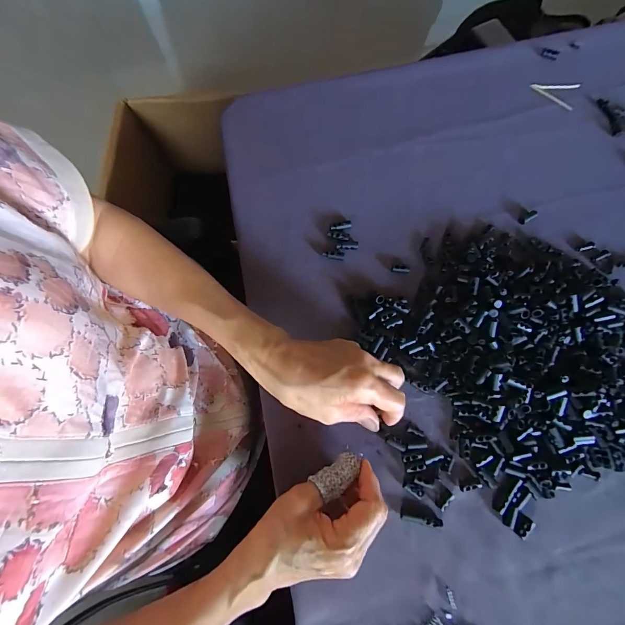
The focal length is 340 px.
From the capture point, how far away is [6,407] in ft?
0.537

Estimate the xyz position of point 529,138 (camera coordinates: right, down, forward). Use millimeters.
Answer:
(265, -213, 414)

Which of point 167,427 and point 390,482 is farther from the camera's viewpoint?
point 390,482

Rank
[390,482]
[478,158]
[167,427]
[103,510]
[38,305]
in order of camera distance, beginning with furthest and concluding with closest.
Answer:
[478,158]
[390,482]
[167,427]
[103,510]
[38,305]

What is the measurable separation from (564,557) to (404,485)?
0.486ft

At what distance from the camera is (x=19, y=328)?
0.548 ft

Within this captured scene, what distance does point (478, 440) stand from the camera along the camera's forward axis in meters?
0.310

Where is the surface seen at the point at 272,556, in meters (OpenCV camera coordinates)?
(-0.029, 0.176, 0.243)

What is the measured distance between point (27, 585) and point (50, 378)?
0.324 ft

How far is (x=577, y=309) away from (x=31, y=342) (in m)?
0.429

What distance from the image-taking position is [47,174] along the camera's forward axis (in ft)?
0.791

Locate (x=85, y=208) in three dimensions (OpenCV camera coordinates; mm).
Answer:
(-176, -81, 263)

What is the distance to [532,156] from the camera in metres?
0.406

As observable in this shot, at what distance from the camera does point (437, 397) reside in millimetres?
331

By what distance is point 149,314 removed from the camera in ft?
1.061

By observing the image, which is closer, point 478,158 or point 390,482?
point 390,482

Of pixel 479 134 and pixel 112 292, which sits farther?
pixel 479 134

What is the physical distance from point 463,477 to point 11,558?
1.052 feet

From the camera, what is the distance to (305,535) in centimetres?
24.2

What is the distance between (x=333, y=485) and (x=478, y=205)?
0.337 meters

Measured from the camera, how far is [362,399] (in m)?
0.261

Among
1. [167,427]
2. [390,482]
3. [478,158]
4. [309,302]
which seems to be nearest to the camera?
[167,427]

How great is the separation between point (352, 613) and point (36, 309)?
33.8 cm
